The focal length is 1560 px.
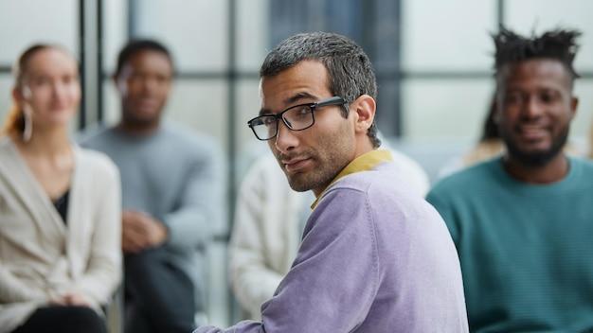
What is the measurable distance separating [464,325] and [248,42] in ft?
18.3

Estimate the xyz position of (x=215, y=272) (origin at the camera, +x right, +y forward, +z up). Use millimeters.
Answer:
(-410, 7897, -539)

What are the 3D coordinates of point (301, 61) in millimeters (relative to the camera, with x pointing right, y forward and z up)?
(8, 2493, 167)

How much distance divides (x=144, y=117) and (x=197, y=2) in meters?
1.98

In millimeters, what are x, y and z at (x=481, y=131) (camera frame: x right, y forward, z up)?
(674, 5681, 126)

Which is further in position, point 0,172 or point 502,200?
point 0,172

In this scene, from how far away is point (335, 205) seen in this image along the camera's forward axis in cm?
231

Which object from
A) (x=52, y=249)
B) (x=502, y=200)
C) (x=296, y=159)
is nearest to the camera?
(x=296, y=159)

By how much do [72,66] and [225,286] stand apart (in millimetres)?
3005

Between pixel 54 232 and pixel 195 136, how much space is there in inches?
61.2

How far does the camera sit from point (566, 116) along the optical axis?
4069 millimetres

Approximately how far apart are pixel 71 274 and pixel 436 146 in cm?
263

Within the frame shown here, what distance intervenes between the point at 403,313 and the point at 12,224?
8.22 feet

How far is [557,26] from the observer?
4.22 metres

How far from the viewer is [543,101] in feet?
13.3

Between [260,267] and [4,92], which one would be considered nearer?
[260,267]

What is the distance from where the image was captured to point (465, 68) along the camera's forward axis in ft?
26.3

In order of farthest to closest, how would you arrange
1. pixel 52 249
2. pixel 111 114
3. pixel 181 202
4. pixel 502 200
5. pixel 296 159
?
pixel 111 114 > pixel 181 202 > pixel 52 249 > pixel 502 200 > pixel 296 159

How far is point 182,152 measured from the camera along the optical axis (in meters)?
6.00

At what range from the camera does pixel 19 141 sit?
488 cm

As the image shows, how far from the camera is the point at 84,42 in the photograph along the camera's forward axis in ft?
19.6

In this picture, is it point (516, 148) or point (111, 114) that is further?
point (111, 114)

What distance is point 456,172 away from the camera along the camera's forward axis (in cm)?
411
